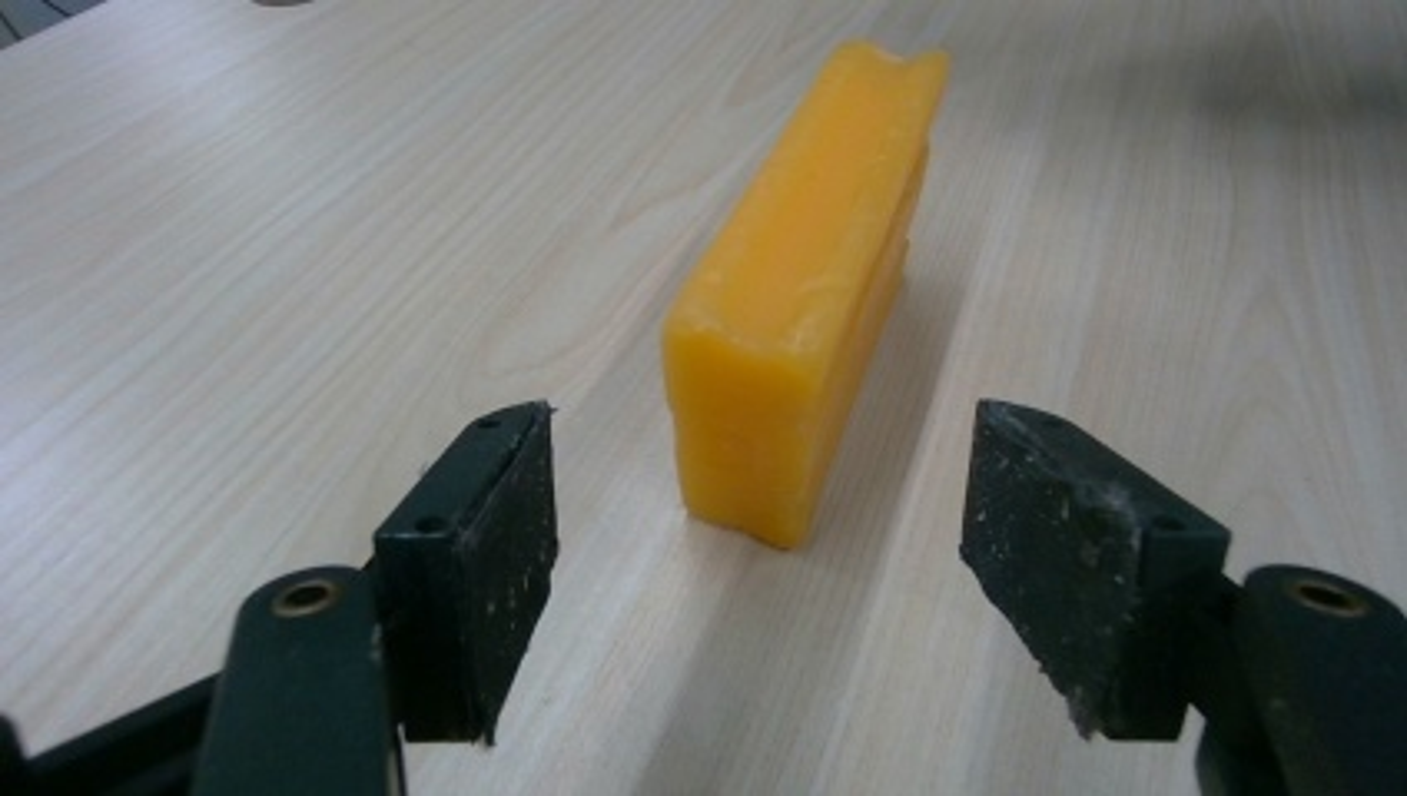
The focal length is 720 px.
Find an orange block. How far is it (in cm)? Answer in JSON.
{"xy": [798, 306], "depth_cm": 12.8}
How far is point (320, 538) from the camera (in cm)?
17.5
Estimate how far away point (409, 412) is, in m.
0.199
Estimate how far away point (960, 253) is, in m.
0.237
